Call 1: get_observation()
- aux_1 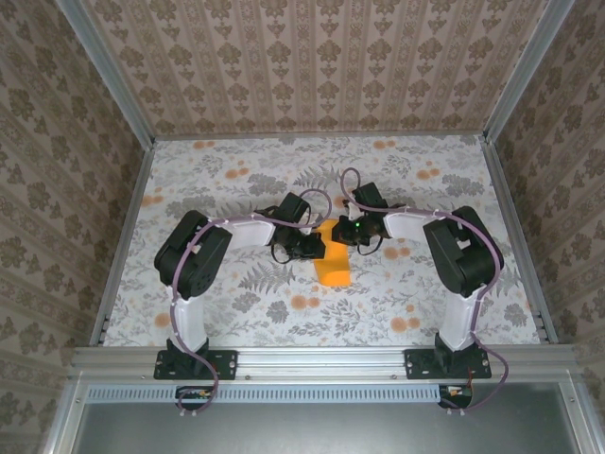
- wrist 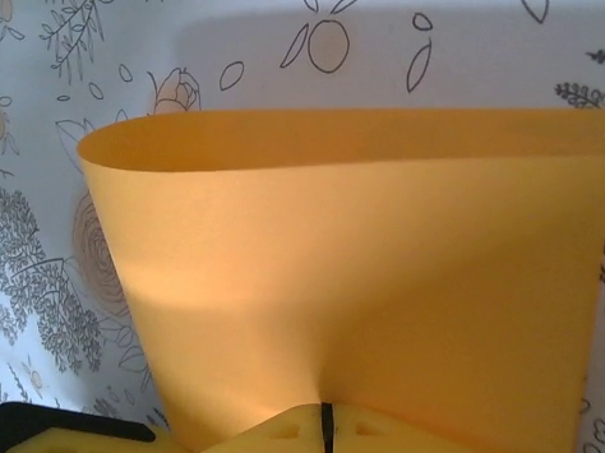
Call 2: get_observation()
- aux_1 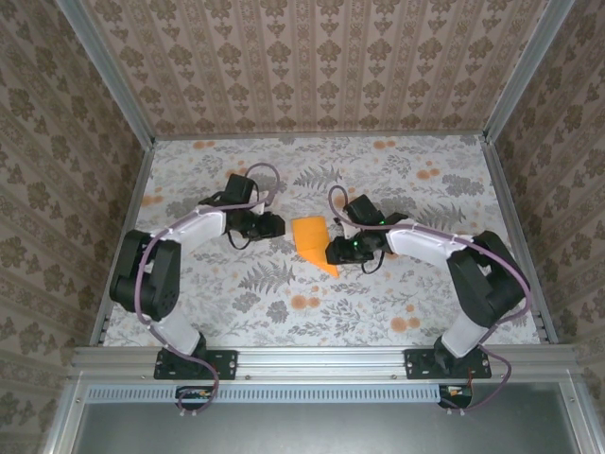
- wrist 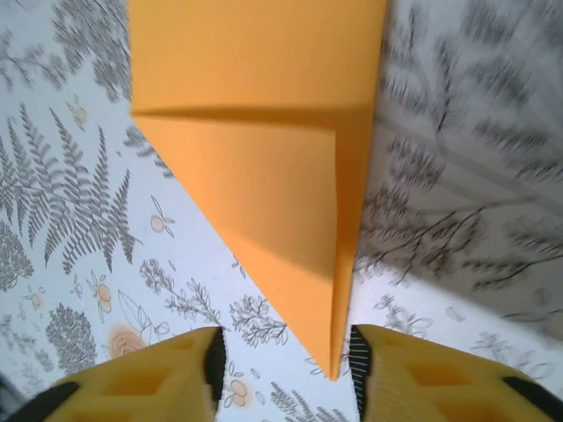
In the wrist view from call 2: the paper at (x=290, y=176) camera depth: 118 mm
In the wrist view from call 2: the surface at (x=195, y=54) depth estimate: 130 mm
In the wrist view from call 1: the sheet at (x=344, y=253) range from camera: 79 mm
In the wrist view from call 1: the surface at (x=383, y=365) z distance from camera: 83 mm
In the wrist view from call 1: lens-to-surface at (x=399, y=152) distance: 72 mm
